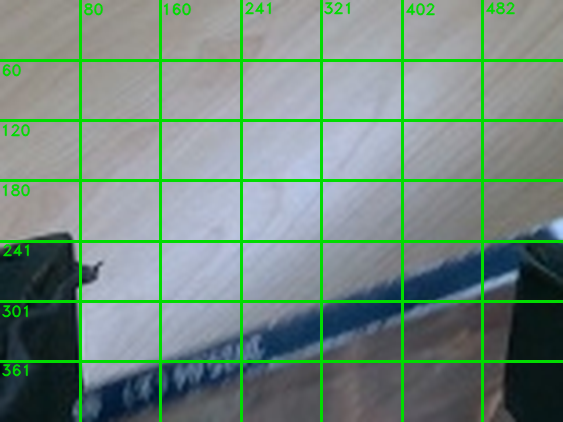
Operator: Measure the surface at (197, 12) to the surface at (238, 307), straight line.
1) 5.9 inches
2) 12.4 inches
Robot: 1)
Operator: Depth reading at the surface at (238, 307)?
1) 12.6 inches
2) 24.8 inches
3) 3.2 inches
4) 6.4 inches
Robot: 1)
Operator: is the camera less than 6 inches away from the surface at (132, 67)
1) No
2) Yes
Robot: 1)
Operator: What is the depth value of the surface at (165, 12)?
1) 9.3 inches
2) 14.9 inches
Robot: 2)
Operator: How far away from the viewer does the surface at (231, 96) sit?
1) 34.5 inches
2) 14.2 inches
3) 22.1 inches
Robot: 2)
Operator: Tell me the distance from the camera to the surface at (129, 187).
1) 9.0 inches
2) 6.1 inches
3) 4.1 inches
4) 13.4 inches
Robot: 4)
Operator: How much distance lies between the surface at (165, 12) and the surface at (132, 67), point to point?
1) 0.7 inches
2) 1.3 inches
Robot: 2)
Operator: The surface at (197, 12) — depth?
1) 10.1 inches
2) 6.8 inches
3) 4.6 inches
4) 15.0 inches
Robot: 4)
